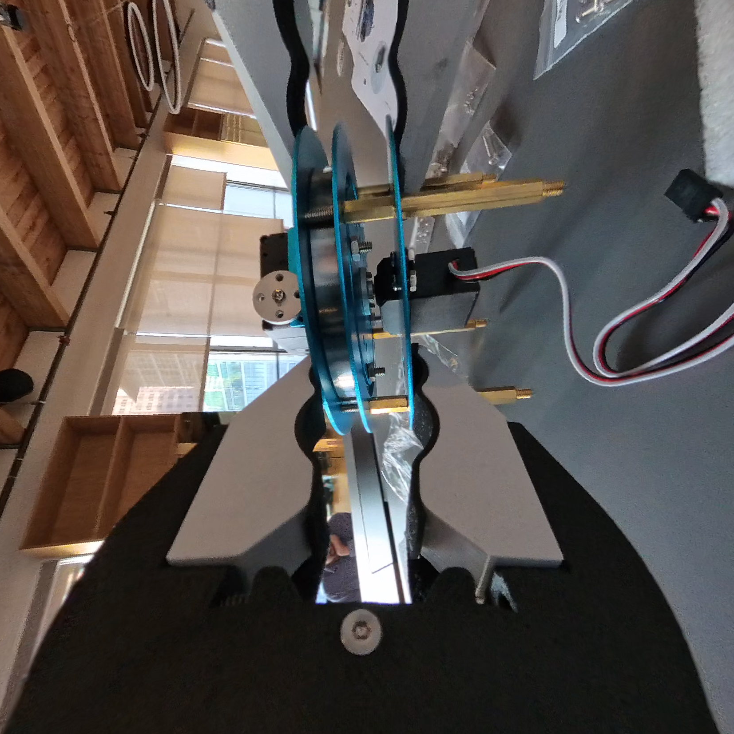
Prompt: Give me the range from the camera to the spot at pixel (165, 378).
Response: Approximately 363.0 cm.

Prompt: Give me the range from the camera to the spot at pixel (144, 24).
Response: Approximately 348.3 cm.

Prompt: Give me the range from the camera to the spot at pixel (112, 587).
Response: Approximately 5.8 cm.

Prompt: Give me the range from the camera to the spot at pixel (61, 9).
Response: Approximately 359.6 cm.

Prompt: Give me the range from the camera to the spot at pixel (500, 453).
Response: Approximately 8.3 cm.

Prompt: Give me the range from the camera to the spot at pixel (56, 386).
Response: Approximately 316.7 cm.

